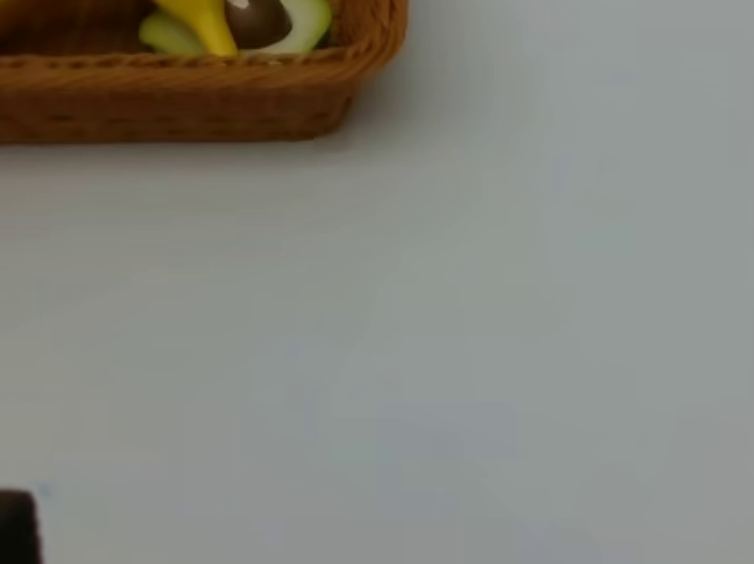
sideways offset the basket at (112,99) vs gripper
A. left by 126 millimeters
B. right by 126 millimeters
A. left by 126 millimeters

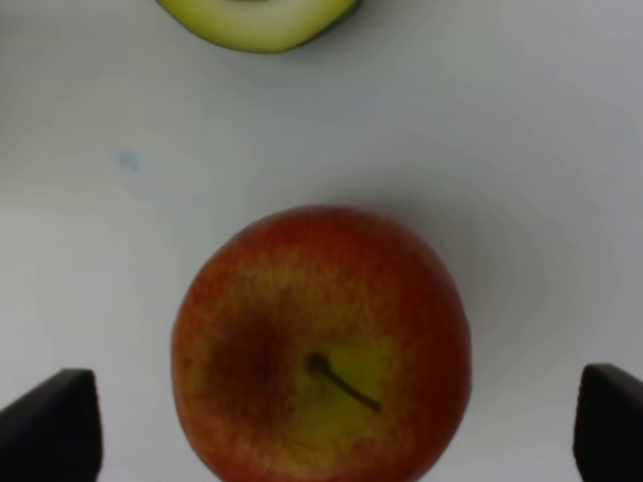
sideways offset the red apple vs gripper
left by 5 millimeters

